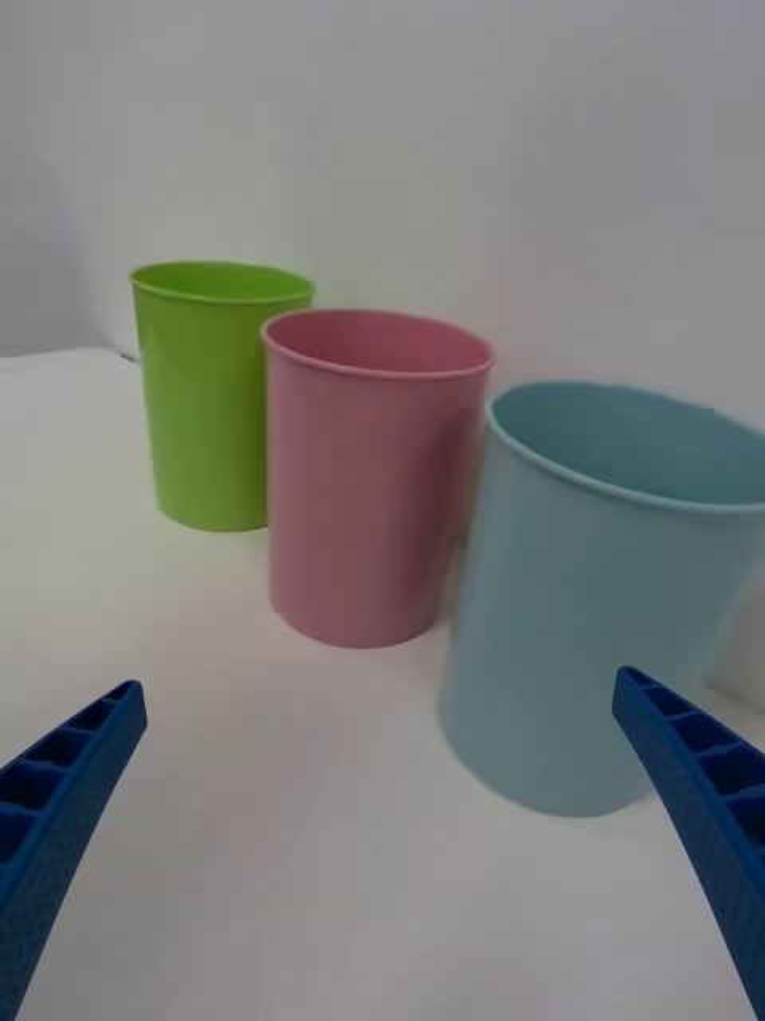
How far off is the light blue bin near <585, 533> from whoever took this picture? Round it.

It's about 28 cm away.

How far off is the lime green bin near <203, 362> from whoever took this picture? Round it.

It's about 52 cm away.

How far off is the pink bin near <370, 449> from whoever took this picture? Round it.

It's about 40 cm away.

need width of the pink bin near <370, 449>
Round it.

About 14 cm across.

